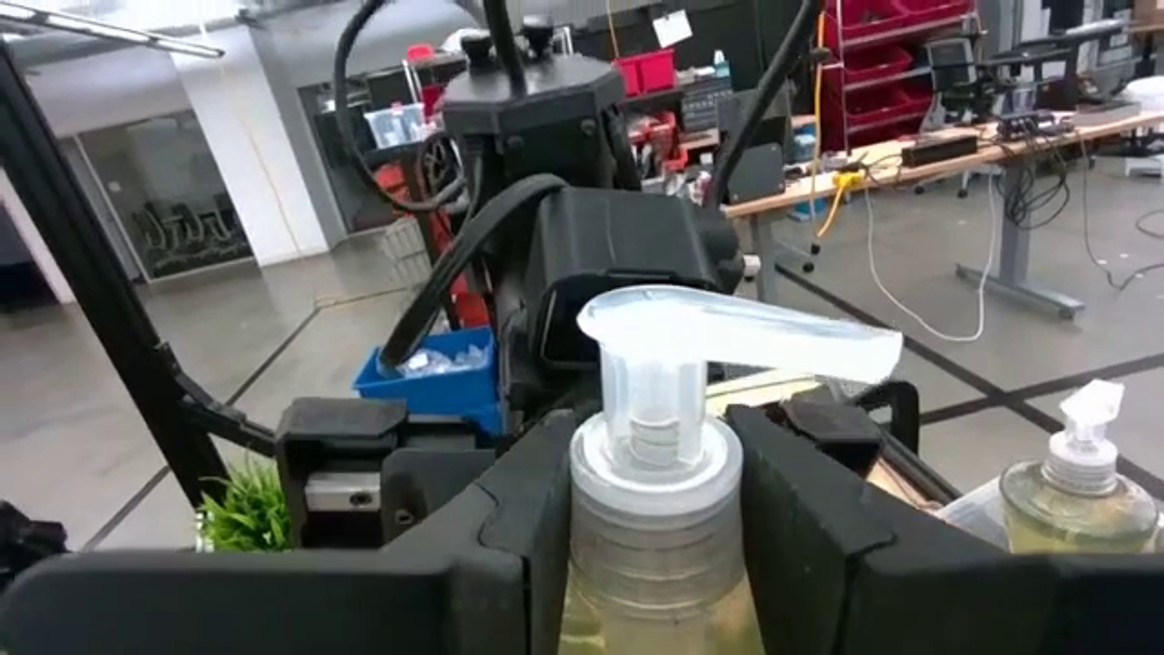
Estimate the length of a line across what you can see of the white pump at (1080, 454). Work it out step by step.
Physical size ≈ 5.4 cm
Edge pixels: (1078, 494), (1085, 387)
Apparent size = √((1085 − 1078)² + (494 − 387)²) = 107 px
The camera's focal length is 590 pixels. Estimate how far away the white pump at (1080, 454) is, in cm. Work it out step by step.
Distance = focal length × physical size ÷ apparent size = 590 × 5.4 ÷ 107 = 29.8 cm
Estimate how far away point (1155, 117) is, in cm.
218.8
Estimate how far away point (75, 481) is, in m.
2.923
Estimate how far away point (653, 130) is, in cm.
212.7
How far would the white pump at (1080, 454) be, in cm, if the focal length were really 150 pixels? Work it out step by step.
Distance = focal length × physical size ÷ apparent size = 150 × 5.4 ÷ 107 = 7.6 cm
